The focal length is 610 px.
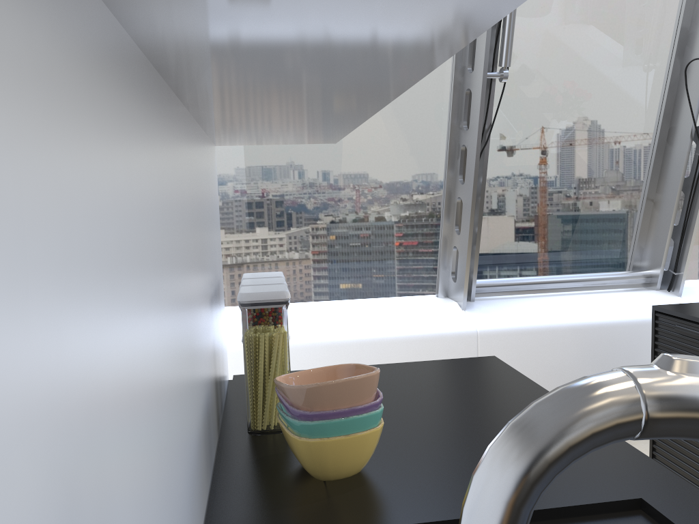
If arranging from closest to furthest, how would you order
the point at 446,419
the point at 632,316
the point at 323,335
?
1. the point at 446,419
2. the point at 323,335
3. the point at 632,316

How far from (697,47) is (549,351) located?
6.01 ft

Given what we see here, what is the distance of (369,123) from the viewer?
3288 millimetres

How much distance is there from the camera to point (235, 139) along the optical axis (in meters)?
1.54

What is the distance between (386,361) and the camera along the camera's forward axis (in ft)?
10.5

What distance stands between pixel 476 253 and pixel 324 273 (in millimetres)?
891

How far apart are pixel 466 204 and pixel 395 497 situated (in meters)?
2.45

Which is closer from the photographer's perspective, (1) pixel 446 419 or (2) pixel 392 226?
(1) pixel 446 419

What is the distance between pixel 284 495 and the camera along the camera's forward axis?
1.04 metres

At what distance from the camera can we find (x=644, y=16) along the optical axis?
3.29 meters

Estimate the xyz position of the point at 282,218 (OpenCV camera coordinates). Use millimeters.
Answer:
(-376, -245, 3420)

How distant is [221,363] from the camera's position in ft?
4.99

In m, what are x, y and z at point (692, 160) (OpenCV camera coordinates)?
(2.08, -0.61, 3.67)

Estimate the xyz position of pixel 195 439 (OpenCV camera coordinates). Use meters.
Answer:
(-0.23, 0.27, 0.92)

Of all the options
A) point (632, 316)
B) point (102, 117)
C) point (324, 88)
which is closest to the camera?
point (102, 117)

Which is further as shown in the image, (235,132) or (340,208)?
(340,208)

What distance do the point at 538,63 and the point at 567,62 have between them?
17 cm

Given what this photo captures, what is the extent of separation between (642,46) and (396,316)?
202cm

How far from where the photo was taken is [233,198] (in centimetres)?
334

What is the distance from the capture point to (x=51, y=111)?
1.11 feet

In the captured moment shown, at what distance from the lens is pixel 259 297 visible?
1.27 m

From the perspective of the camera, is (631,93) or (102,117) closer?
(102,117)

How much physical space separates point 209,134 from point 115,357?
3.36 ft
